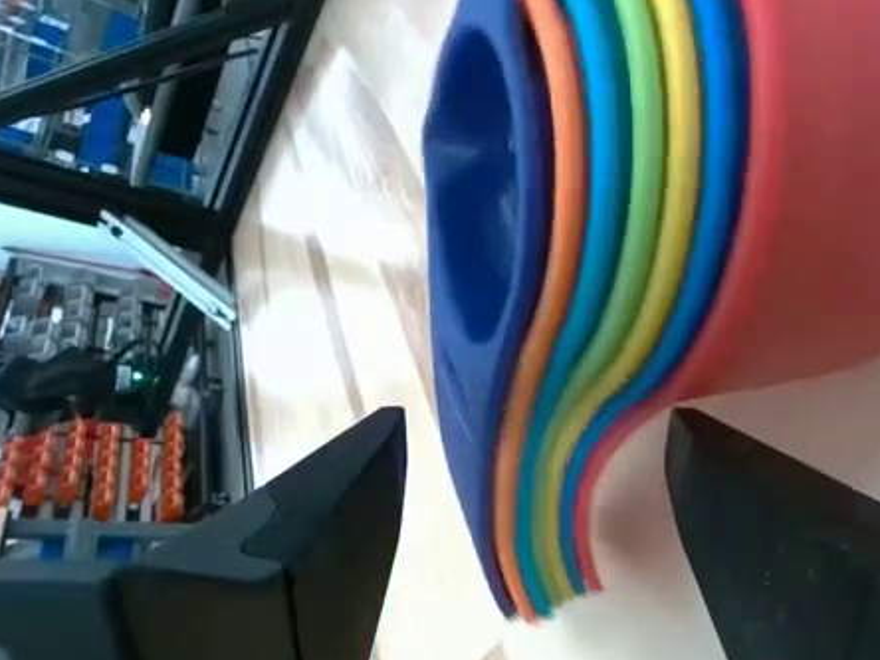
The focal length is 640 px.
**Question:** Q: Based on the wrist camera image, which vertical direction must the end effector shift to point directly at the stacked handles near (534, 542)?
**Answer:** down

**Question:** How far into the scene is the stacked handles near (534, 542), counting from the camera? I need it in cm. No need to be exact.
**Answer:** about 11 cm

